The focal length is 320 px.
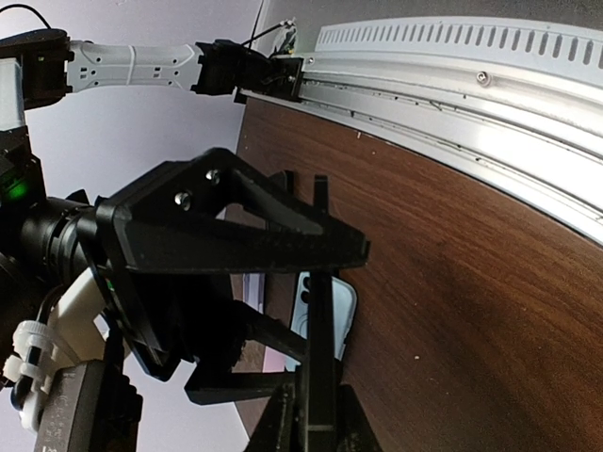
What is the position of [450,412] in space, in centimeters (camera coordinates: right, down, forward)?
(11.6, 14.6, 21.5)

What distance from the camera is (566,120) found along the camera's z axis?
5.66 inches

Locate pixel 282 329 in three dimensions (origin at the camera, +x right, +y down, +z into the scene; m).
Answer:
(-0.016, 0.054, 0.179)

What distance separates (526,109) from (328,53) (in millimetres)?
280

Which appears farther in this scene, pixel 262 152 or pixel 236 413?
pixel 236 413

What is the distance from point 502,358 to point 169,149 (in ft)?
2.40

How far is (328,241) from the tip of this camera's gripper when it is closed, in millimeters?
52

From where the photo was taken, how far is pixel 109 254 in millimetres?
97

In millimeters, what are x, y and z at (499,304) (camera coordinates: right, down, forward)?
(132, 48, 191)

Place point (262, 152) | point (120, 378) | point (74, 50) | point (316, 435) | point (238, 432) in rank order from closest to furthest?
point (316, 435), point (120, 378), point (74, 50), point (262, 152), point (238, 432)

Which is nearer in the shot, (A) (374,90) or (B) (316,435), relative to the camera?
(B) (316,435)

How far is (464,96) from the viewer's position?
21.0 cm

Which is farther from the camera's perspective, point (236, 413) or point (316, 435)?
point (236, 413)

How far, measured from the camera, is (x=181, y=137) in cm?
66.9

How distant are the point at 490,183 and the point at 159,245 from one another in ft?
0.69

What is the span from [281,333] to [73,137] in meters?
0.68

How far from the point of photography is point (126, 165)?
637 millimetres

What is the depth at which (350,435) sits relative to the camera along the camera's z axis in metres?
0.06

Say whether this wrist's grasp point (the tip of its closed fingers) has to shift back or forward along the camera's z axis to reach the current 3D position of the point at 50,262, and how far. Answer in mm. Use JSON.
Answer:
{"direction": "forward", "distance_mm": 41}

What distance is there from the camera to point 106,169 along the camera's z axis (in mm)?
617

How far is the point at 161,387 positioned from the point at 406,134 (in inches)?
33.31

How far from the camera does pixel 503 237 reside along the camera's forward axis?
191 mm

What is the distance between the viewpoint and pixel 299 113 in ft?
1.44

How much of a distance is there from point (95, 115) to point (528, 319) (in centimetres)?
78.2

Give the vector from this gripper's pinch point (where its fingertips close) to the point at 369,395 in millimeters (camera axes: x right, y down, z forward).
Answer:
(62, 116, 208)

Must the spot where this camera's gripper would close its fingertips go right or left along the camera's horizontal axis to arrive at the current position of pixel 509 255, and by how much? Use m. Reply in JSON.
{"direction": "right", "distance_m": 0.134}

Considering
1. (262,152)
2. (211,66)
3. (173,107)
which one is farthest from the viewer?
(173,107)
